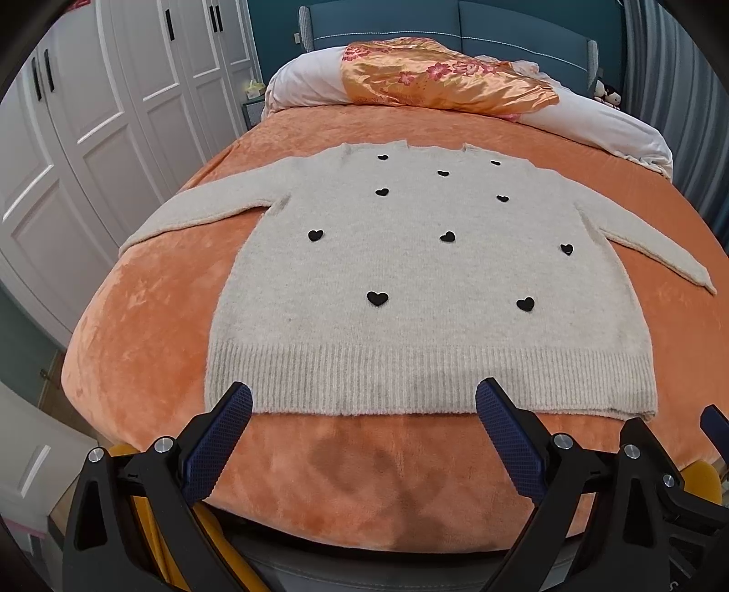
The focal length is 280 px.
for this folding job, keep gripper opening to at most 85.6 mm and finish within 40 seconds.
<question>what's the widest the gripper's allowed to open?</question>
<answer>85.6 mm</answer>
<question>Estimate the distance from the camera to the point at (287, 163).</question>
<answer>0.477 m.</answer>
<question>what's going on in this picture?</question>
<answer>a cream knit sweater with black hearts is laid out flat on an orange-covered bed, with black gripper fingers in the foreground and white wardrobes off to the left.</answer>
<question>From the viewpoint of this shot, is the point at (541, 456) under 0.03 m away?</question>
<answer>Nope.</answer>
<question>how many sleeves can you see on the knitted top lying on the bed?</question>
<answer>there are two sleeves.</answer>
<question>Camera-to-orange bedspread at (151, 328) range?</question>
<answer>0.270 m.</answer>
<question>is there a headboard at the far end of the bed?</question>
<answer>yes, there's a blue-ish padded headboard back there.</answer>
